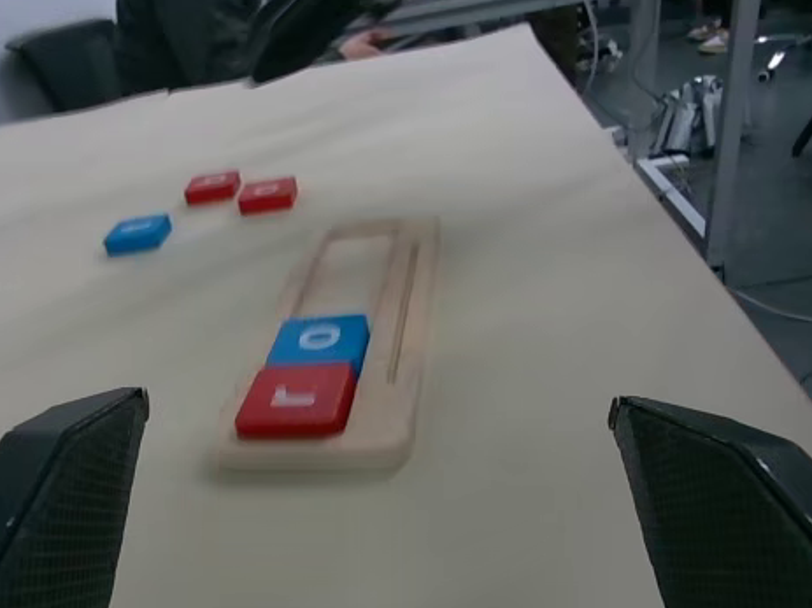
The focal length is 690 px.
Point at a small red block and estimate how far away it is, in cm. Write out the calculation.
Location: (293, 403)
Endpoints: (243, 404), (352, 398)
Size in pixels = √((352 - 243)² + (404 - 398)²) = 109 px
Actual size ≈ 3.3 cm
Depth = focal length × actual size / size in pixels = 690 × 3.3 / 109 = 20.9 cm
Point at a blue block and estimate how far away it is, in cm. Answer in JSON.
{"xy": [306, 339], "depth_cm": 23.6}
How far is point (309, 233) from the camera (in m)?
0.347
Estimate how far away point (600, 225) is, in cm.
29.7
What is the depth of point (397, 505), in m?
0.184
